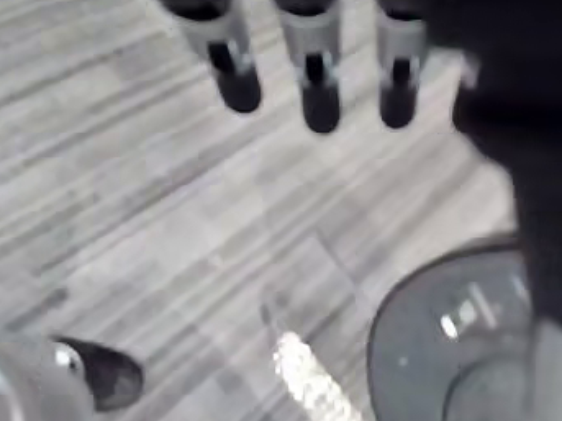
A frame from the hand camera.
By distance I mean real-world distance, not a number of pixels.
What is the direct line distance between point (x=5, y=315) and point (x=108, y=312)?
Approximately 3.7 inches.
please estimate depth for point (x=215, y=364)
I'd estimate 24.9 inches.
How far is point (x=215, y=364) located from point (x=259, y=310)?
3.4 inches or so.
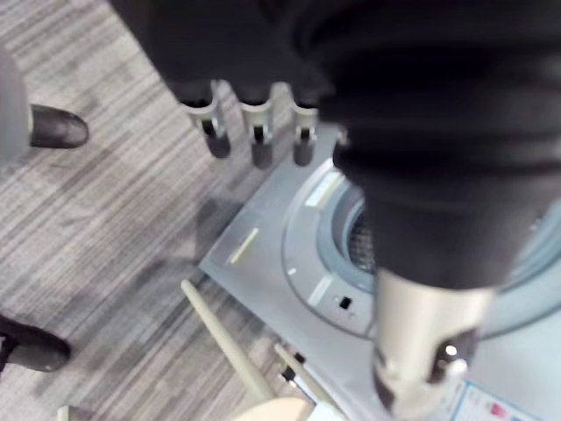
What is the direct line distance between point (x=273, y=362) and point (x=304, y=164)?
Approximately 33.6 inches.
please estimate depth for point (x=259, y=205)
I'd estimate 25.2 inches.
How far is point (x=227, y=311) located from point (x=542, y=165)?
30.1 inches or so.
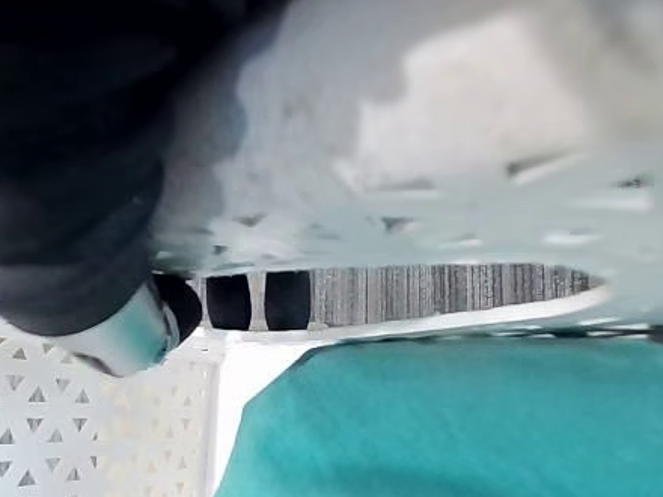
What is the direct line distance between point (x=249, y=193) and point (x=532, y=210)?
Approximately 1.6 inches.
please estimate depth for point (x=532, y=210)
I'd estimate 2.6 inches.
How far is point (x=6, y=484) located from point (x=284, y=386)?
4.5 inches or so.
